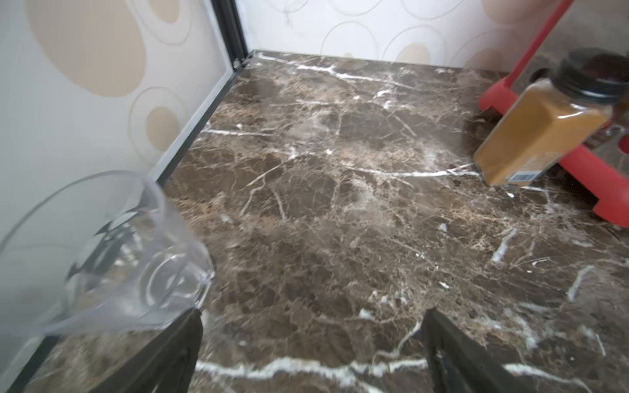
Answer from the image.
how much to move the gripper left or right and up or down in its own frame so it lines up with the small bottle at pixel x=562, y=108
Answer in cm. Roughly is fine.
Move the gripper 18 cm to the right and 7 cm up.
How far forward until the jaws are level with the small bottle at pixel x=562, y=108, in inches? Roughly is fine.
Something like 4 in.
